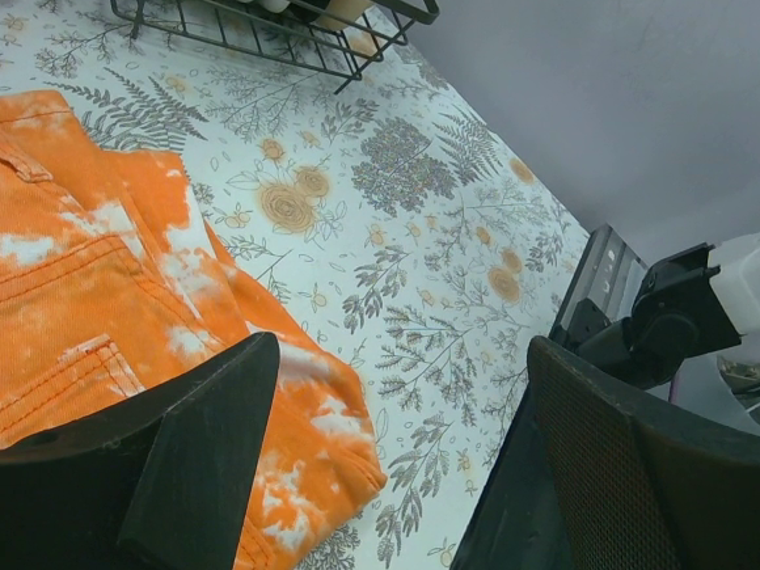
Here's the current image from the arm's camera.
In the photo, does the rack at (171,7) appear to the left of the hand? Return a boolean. True
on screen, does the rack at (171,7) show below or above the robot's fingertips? Above
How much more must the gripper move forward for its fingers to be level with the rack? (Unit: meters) 0.353 m
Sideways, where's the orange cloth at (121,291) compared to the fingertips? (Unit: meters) 0.129 m to the left
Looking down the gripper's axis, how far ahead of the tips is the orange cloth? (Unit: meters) 0.065 m
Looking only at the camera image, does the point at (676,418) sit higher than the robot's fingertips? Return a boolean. False
